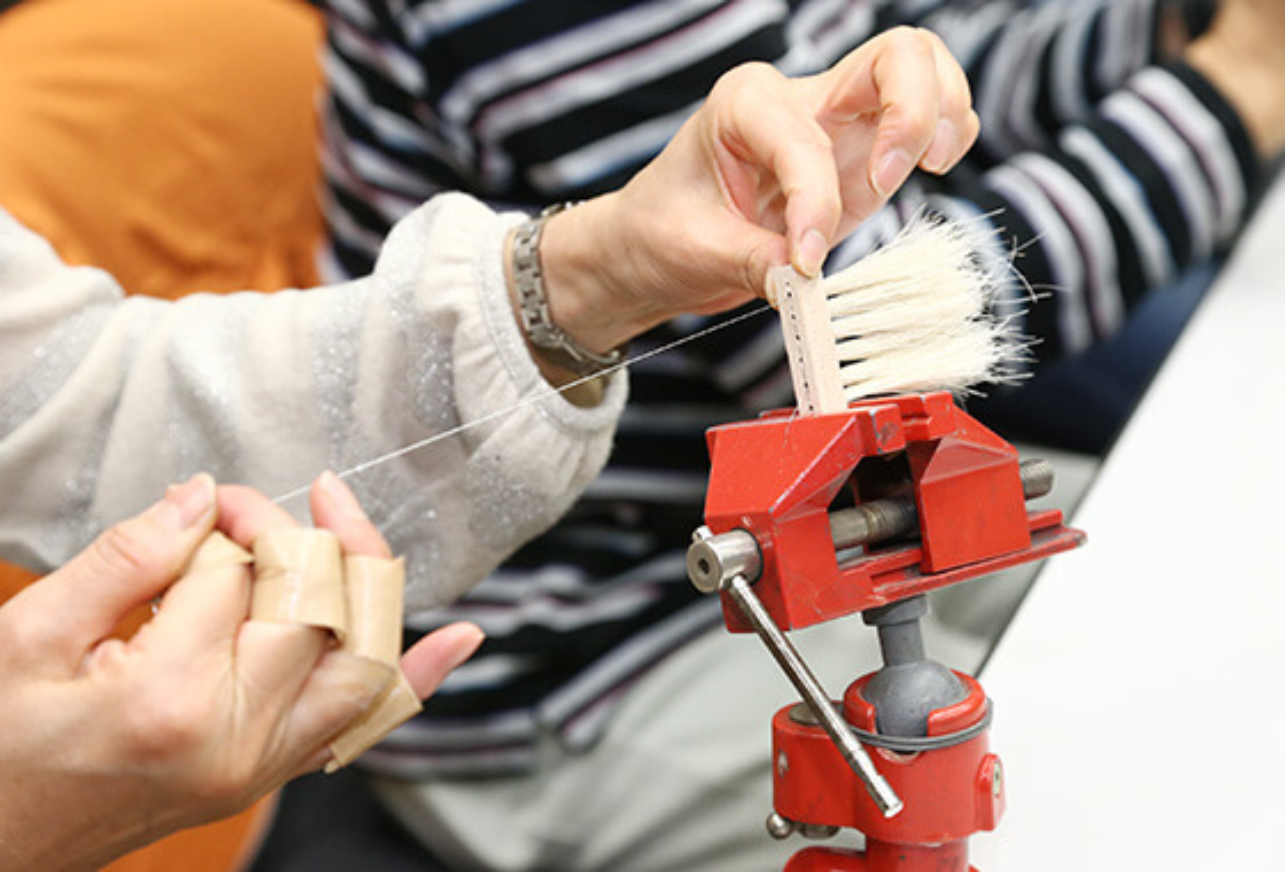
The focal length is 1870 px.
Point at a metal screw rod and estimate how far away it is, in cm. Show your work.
Pixel: (813, 694)
Edges: (730, 577), (896, 813)
Size in the image = √((896 - 730)² + (813 - 577)²) = 289 px
Real size ≈ 8.9 cm
Depth = focal length · real size / size in the image = 1870 · 8.9 / 289 = 57.6 cm
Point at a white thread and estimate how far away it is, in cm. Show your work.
Pixel: (526, 400)
Edges: (274, 501), (769, 308)
Size in the image = √((769 - 274)² + (501 - 308)²) = 531 px
Real size ≈ 22.7 cm
Depth = focal length · real size / size in the image = 1870 · 22.7 / 531 = 79.9 cm
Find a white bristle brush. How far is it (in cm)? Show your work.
Pixel: (896, 322)
Edges: (785, 345), (990, 301)
Size in the image = √((990 - 785)² + (345 - 301)²) = 210 px
Real size ≈ 7.3 cm
Depth = focal length · real size / size in the image = 1870 · 7.3 / 210 = 65.0 cm
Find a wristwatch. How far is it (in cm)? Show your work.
Pixel: (540, 306)
Edges: (519, 226), (579, 375)
Size in the image = √((579 - 519)² + (375 - 226)²) = 161 px
Real size ≈ 6.4 cm
Depth = focal length · real size / size in the image = 1870 · 6.4 / 161 = 74.3 cm
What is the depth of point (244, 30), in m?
1.07
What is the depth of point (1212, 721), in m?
0.69
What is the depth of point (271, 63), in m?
1.07
